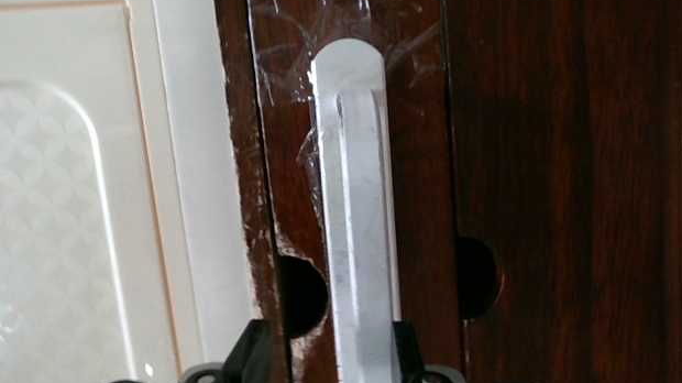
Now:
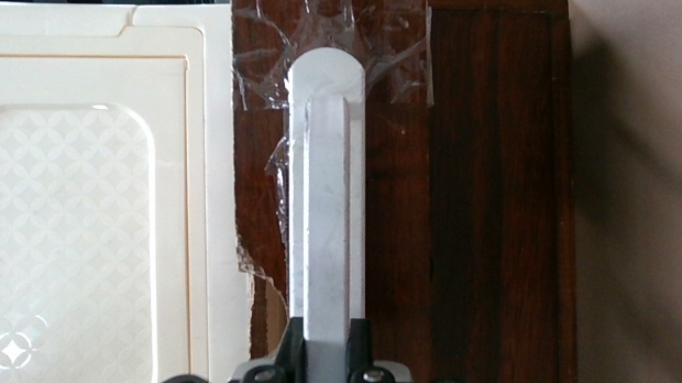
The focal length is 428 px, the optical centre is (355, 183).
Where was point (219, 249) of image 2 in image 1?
[208, 272]
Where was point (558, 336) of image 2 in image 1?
[664, 346]
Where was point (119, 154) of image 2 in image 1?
[48, 152]
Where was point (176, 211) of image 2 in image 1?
[142, 226]
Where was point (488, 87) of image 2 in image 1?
[571, 17]
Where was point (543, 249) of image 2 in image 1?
[646, 237]
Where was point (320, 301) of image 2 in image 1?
moved
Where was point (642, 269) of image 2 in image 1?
out of view
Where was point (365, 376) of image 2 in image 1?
on the gripper
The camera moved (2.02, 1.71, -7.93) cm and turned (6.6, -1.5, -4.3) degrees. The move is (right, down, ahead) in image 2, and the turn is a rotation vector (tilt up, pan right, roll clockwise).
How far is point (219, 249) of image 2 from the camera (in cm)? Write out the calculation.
Same point in image 1: (208, 272)
Lens distortion: small
With the camera's turn undone = (208, 272) rotated by (-6.6, 1.5, 4.3) degrees = (208, 313)
Disparity in y = 313 - 249 = 64 px
Pixels from centre = 313 - 183 = 130 px
Depth = (focal length · move down - pixels from centre · move ahead) / disparity = (428 · 1.71 - 130 · (-7.93)) / 64 = (731.88 - (-1030.9)) / 64 = 1762.78 / 64 = 27.5 cm
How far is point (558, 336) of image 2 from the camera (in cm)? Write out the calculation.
Same point in image 1: (664, 346)
Lens distortion: small
With the camera's turn undone = (664, 346) rotated by (-6.6, 1.5, 4.3) degrees = (684, 435)
Disparity in x = 684 - 558 = 126 px
Pixels from centre = 684 - 355 = 329 px
Depth = (focal length · move right - pixels from centre · move ahead) / disparity = (428 · 2.02 - 329 · (-7.93)) / 126 = (864.56 - (-2608.97)) / 126 = 3473.53 / 126 = 27.6 cm
